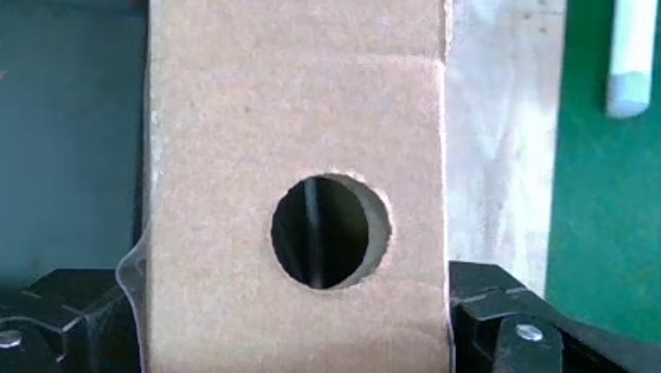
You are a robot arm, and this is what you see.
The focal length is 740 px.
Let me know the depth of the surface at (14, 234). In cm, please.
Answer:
Approximately 46.1 centimetres.
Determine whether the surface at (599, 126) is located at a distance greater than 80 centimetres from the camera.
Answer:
Yep
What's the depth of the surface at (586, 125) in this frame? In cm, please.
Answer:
The surface at (586, 125) sits about 106.2 centimetres away.
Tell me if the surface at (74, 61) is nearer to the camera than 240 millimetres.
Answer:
Nope
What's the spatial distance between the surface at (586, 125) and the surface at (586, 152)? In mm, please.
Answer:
Roughly 38 millimetres.
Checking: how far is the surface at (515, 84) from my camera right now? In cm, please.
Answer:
I'd estimate 95.8 centimetres.
